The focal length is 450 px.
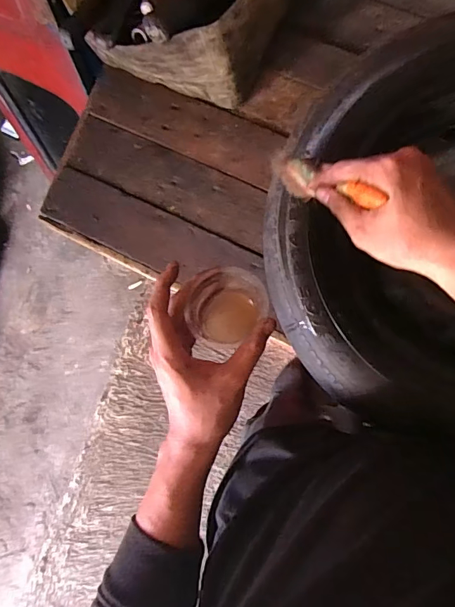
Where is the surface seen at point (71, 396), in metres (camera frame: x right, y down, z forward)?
(-0.523, 0.311, 1.494)

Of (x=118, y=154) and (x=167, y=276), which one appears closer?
(x=167, y=276)

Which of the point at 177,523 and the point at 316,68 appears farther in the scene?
the point at 316,68

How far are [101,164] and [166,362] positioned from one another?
515 millimetres

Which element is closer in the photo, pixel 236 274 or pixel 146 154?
pixel 236 274

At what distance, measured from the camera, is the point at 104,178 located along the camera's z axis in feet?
2.466

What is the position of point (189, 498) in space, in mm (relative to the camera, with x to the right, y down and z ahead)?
(-32, 164, 375)

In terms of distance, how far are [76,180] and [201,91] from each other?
0.254 metres

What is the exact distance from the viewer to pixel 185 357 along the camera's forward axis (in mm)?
364

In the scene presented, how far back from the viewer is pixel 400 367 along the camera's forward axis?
0.530m

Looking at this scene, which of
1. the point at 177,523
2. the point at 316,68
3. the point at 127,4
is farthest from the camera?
the point at 316,68

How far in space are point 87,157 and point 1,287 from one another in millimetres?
974

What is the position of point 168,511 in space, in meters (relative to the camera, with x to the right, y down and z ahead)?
(-0.047, 0.167, 0.358)

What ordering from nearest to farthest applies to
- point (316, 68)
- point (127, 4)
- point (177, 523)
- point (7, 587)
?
1. point (177, 523)
2. point (127, 4)
3. point (316, 68)
4. point (7, 587)

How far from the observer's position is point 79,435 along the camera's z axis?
4.747 ft

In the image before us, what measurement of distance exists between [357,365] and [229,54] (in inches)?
17.64

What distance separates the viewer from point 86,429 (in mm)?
1455

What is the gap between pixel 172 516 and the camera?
0.359 metres

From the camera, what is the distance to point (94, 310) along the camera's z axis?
152.5 centimetres

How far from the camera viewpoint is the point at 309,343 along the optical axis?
525 millimetres

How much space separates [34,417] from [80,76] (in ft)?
3.744

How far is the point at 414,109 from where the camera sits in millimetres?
549

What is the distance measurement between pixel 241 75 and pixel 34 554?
1531 millimetres
